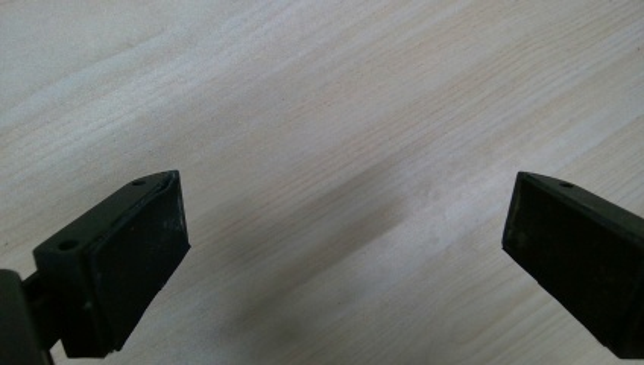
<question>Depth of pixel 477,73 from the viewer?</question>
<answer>13.5 cm</answer>
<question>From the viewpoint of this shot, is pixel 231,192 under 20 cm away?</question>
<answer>Yes</answer>
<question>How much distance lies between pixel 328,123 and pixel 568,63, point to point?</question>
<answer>11.2 cm</answer>
